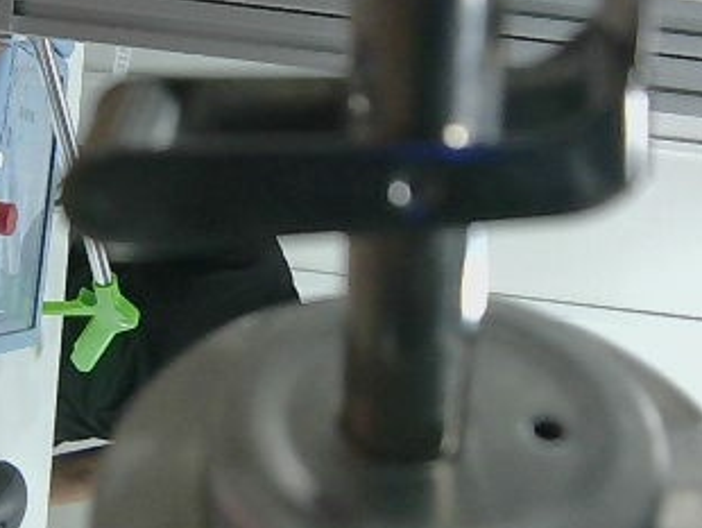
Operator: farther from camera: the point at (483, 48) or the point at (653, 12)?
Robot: The point at (653, 12) is deeper.
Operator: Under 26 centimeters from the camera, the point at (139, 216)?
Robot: yep
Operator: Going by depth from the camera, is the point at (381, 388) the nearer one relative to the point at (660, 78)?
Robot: yep
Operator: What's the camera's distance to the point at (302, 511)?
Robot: The depth is 13.6 centimeters.
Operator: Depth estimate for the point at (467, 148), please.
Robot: Maybe 12.7 centimeters.
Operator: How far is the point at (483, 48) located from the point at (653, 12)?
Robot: Approximately 47.7 centimeters.
